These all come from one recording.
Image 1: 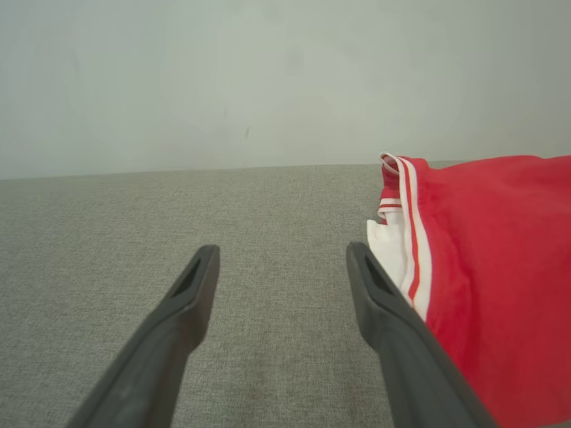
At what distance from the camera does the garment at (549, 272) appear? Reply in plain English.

Its depth is about 141 mm.

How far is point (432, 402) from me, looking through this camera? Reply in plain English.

Its depth is about 58 mm.

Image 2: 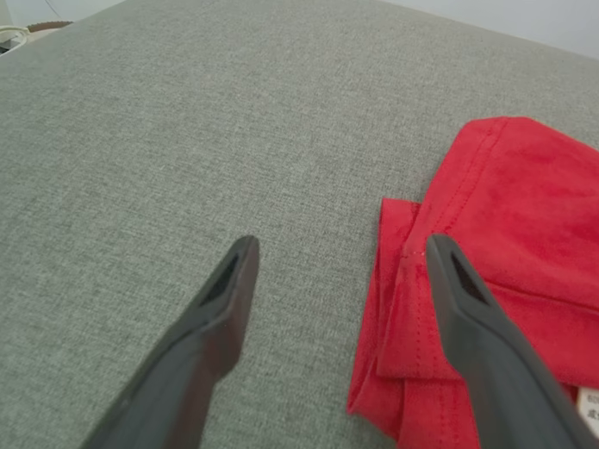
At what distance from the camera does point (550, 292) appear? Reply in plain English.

Somewhere near 129 mm.

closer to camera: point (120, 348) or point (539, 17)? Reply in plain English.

Point (120, 348) sits closer.

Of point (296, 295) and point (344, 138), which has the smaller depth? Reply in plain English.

The nearer one is point (296, 295).

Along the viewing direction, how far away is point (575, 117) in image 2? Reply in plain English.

Its depth is about 242 mm.

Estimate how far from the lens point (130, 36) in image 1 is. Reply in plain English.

Maybe 502 mm.

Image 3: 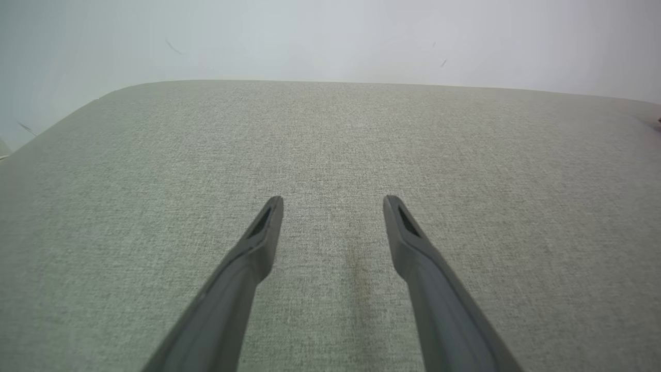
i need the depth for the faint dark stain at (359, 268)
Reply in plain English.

Approximately 145 mm.

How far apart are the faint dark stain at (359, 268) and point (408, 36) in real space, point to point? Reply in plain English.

Around 519 mm, point to point.

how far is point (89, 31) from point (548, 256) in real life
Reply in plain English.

They're about 766 mm apart.

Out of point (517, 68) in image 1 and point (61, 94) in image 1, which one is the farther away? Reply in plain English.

Point (61, 94) in image 1 sits farther back.

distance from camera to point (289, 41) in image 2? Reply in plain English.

285 mm, roughly.

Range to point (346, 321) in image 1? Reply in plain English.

I'd say 193 mm.

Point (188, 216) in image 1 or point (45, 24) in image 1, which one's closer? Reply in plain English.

Point (188, 216) in image 1, by the look of it.

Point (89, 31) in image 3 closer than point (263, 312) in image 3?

no

